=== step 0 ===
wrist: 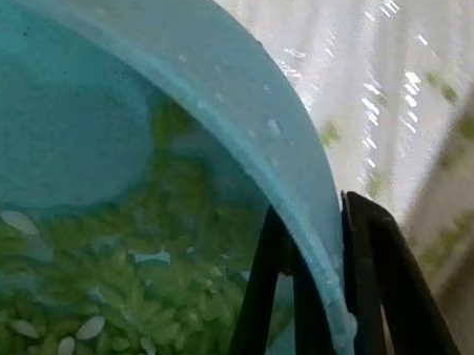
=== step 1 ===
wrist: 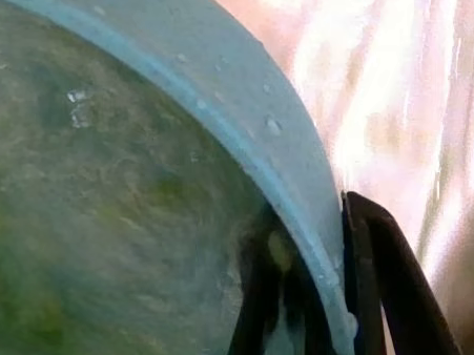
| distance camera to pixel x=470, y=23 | 34.6 centimeters |
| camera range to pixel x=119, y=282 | 15.3 centimeters |
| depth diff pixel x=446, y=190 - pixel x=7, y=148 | 24.2 centimeters |
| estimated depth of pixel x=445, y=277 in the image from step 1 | 41.0 centimeters |
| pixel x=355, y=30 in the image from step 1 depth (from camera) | 36.1 centimeters |
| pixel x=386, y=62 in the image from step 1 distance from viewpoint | 36.4 centimeters |
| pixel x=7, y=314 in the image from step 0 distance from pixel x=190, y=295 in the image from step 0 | 4.7 centimeters |
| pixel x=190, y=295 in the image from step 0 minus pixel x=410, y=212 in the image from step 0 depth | -25.6 centimeters |
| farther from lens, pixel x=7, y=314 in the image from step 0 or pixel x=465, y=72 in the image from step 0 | pixel x=465, y=72 in the image from step 0 |
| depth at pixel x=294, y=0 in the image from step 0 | 37.5 centimeters |
